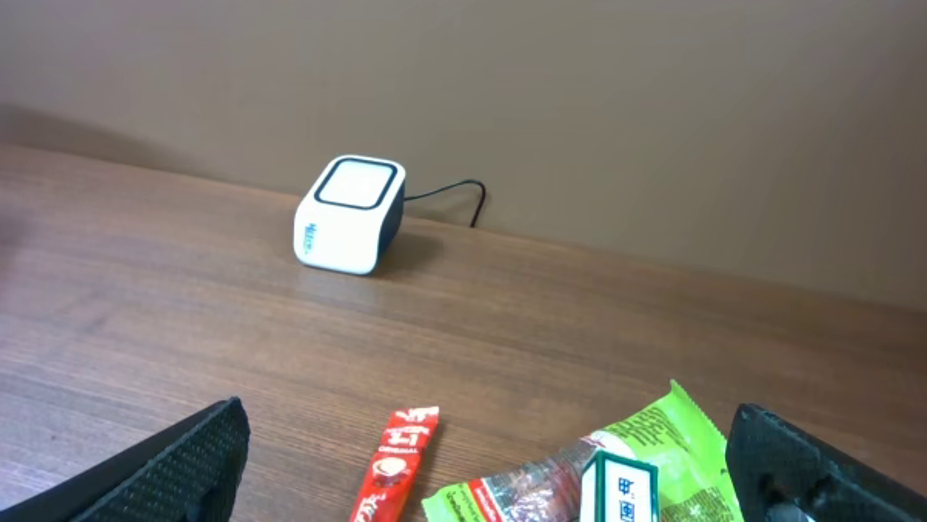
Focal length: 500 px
Relative to the end effector, the red stick packet at [411, 424] falls on the left.
The gap from the gripper tips to the green packet at [669, 436] is around 0.234 m.
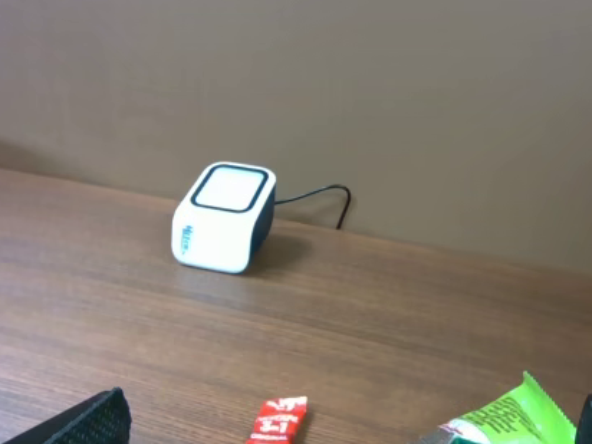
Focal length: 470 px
Relative to the end effector, the red stick packet at [279, 418] falls on the left.
The gap from the gripper tips to the green packet at [522, 424] is around 0.234 m.
